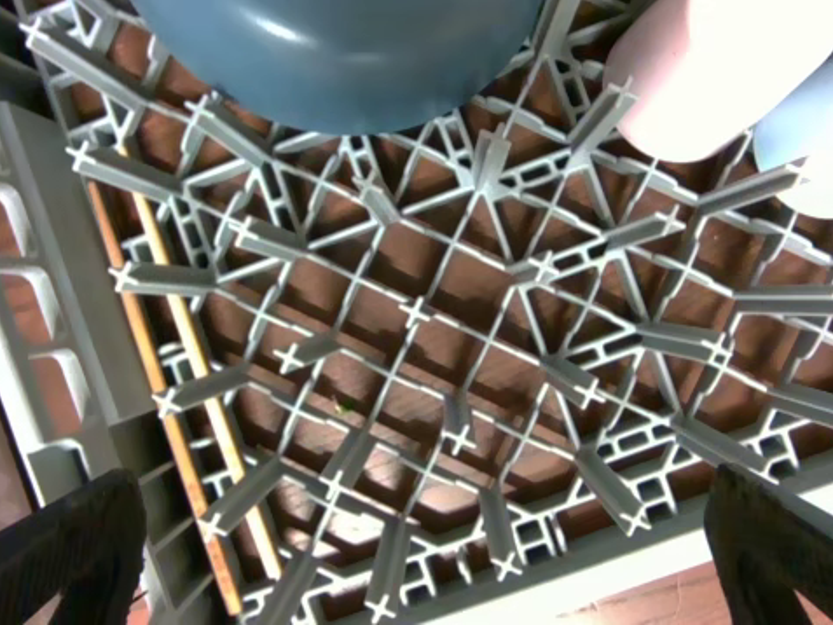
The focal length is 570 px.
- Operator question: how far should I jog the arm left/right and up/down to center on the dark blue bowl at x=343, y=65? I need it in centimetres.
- 3.5 cm left, then 6.6 cm up
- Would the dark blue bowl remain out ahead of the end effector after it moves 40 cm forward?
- no
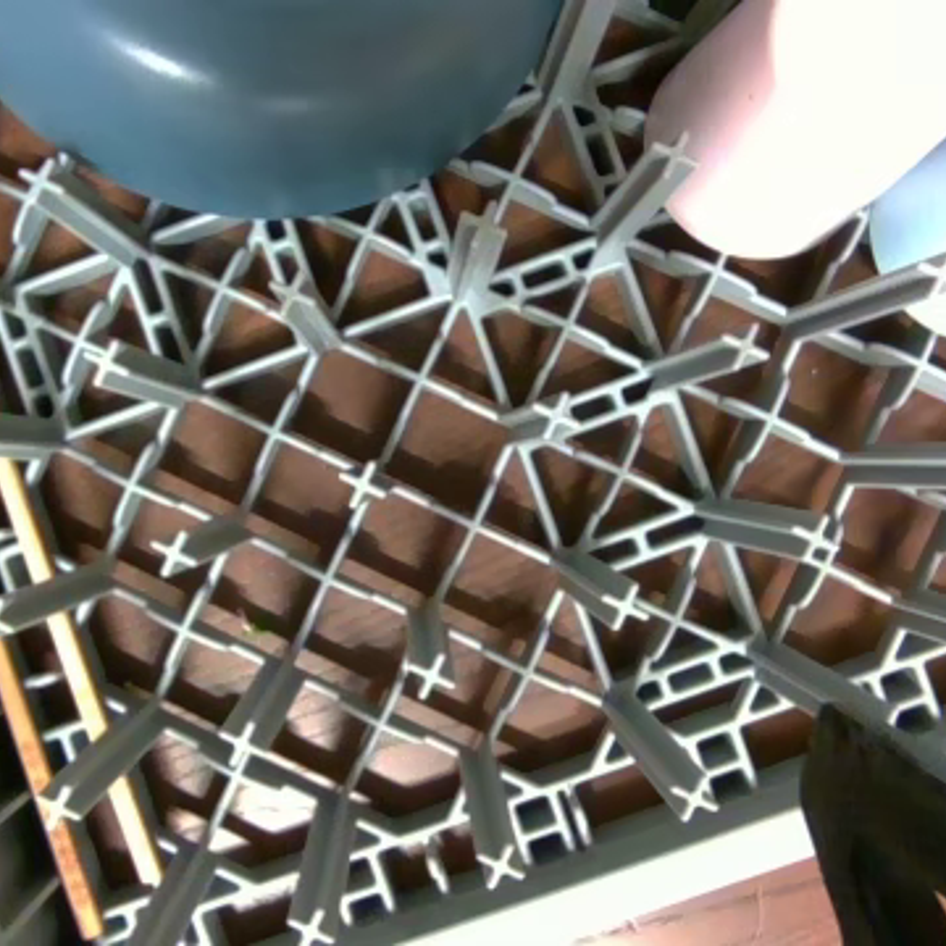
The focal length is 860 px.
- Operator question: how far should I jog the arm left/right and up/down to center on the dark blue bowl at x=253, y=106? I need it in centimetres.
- 3.5 cm left, then 6.5 cm up
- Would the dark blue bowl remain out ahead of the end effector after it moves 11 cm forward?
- yes
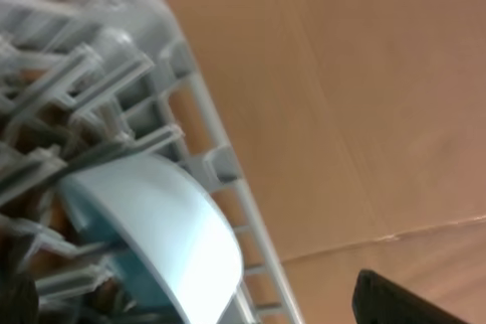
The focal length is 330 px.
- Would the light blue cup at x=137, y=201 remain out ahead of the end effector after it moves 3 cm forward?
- yes
